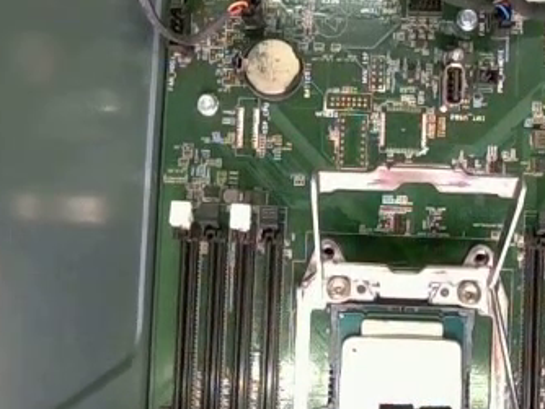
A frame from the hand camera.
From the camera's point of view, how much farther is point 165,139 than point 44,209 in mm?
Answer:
75 millimeters
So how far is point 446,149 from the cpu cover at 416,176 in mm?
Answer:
15 millimeters
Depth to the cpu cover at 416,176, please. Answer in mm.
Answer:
232 millimeters
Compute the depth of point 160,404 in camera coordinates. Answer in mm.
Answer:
247 millimeters
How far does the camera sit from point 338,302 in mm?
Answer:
232 millimeters
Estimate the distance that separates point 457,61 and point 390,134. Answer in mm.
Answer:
36 millimeters
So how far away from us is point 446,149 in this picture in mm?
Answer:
230 millimeters
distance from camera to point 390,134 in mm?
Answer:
233 millimeters
